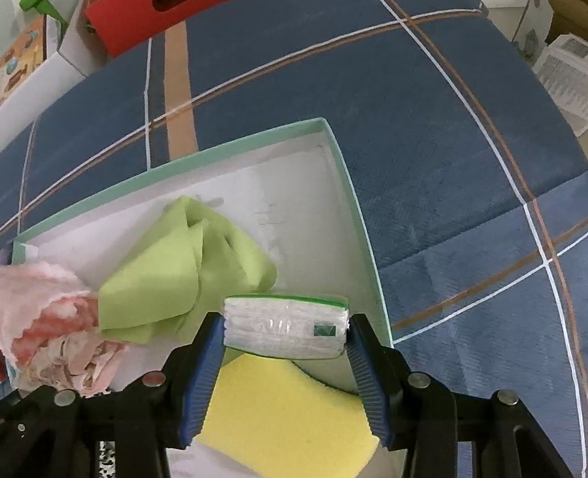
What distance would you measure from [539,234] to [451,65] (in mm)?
139

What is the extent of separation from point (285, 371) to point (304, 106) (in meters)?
0.17

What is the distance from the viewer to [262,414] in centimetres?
13.9

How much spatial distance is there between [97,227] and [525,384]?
1.075 ft

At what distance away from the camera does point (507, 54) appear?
0.610 ft

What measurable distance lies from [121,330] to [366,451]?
15.2 centimetres

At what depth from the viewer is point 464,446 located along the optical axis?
13.8 centimetres

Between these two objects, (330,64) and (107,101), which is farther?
(107,101)

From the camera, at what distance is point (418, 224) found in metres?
0.17

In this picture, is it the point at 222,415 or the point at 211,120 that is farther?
the point at 211,120

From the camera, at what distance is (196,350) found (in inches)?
3.43

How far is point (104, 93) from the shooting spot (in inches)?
10.38

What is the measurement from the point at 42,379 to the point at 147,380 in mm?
165

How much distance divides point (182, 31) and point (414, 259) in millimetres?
313

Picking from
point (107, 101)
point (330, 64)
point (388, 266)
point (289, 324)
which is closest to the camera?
point (289, 324)

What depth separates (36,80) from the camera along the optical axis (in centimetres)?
27.9

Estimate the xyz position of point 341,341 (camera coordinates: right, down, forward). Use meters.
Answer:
(0.017, 0.037, 0.107)

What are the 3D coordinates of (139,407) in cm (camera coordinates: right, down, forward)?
(-3.7, 4.1, 6.0)

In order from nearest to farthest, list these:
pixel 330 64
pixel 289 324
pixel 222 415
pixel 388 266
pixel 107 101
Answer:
pixel 289 324 < pixel 222 415 < pixel 388 266 < pixel 330 64 < pixel 107 101

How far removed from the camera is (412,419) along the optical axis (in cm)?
6.3

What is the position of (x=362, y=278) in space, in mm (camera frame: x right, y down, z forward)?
(38, 22, 172)

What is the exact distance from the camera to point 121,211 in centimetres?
21.3

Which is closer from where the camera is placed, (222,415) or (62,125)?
(222,415)
